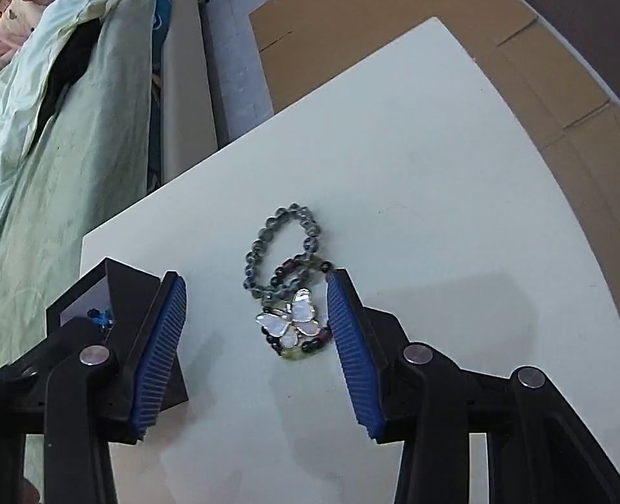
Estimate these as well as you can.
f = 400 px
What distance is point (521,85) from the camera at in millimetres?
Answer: 660
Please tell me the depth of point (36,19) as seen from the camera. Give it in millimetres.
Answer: 1259
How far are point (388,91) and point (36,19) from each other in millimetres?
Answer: 1878
